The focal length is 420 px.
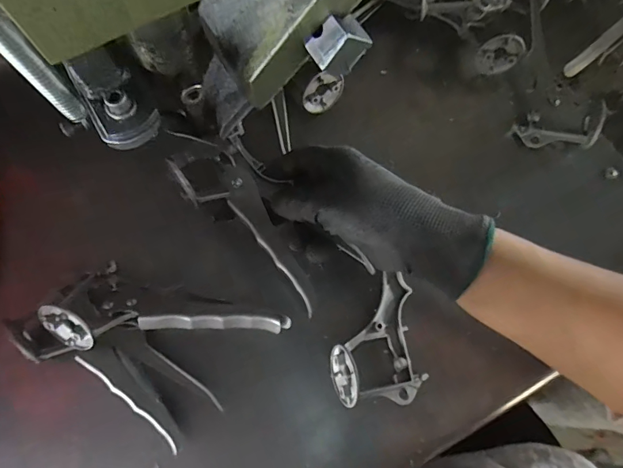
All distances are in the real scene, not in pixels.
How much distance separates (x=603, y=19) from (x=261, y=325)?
1.465 ft

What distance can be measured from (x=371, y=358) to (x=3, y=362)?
0.29 meters

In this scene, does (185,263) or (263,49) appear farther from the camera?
(185,263)

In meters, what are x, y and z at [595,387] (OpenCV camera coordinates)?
(0.180, 0.097, 0.267)

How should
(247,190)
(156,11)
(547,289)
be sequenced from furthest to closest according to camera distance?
(247,190), (547,289), (156,11)

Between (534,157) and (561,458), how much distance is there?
0.873 ft

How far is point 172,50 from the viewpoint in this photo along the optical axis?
18.1 centimetres

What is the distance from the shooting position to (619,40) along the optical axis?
402 mm

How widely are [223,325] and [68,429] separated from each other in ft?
0.46

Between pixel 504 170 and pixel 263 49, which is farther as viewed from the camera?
pixel 504 170

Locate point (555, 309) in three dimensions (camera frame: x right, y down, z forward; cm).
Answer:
(14.3, 4.4, 24.6)

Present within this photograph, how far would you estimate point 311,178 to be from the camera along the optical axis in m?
0.30

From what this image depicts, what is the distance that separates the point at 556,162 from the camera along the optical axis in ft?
1.32

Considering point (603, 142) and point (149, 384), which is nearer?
point (149, 384)

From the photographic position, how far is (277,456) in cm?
34.1

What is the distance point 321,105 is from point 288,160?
0.323 feet

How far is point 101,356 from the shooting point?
31.7 centimetres

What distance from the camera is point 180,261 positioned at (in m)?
0.36

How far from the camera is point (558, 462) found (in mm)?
346

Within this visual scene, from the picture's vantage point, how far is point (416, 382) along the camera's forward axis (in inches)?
12.91

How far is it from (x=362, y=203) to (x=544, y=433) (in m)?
0.39

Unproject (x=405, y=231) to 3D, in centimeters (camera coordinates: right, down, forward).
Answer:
(5.7, -0.2, 25.7)

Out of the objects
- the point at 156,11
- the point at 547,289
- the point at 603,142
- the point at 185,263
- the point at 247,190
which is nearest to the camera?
the point at 156,11
